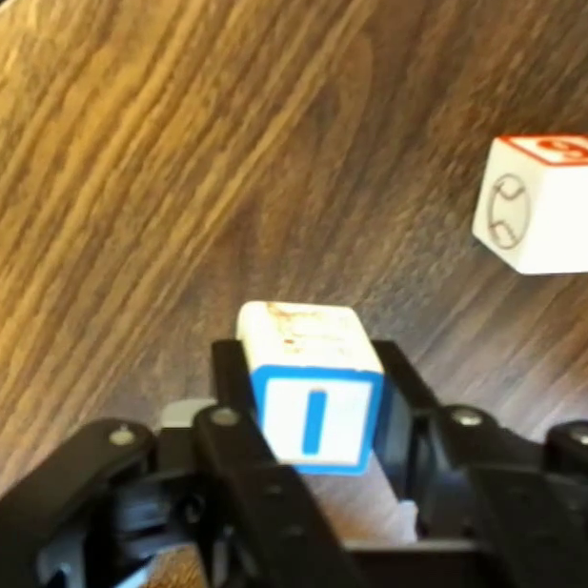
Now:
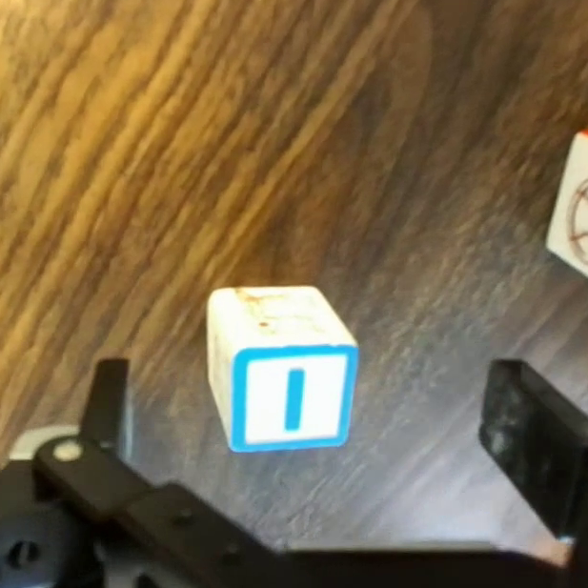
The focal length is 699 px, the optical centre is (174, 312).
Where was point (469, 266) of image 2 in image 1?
[408, 248]
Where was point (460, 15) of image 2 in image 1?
[396, 40]
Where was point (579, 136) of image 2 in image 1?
[496, 141]
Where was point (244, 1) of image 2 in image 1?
[217, 27]
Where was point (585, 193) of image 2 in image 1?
[500, 189]
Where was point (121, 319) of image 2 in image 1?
[113, 291]
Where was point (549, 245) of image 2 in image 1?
[474, 231]
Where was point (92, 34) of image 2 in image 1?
[92, 53]
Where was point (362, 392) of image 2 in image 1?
hidden
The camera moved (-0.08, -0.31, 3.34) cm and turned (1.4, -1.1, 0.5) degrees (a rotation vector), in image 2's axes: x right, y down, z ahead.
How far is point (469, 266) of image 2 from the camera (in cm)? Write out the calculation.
Same point in image 1: (408, 248)
Lens distortion: small
With the camera's turn undone = (408, 248) rotated by (-1.4, 1.1, -0.5) degrees = (422, 263)
Shift in x = 422 - 469 = -47 px
Pixels from centre = 422 - 174 = 248 px
Depth = (focal length · move right - pixels from centre · move ahead) / shift = (699 · (-0.08) - 248 · 3.34) / (-47) = (-55.92 - 828.32) / (-47) = -884.24 / (-47) = 18.8 cm
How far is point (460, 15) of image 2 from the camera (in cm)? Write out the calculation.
Same point in image 1: (396, 40)
Lens distortion: small
With the camera's turn undone = (396, 40) rotated by (-1.4, 1.1, -0.5) degrees = (406, 56)
Shift in x = 406 - 460 = -54 px
Pixels from centre = 406 - 174 = 232 px
Depth = (focal length · move right - pixels from centre · move ahead) / shift = (699 · (-0.08) - 232 · 3.34) / (-54) = (-55.92 - 774.88) / (-54) = -830.8 / (-54) = 15.4 cm
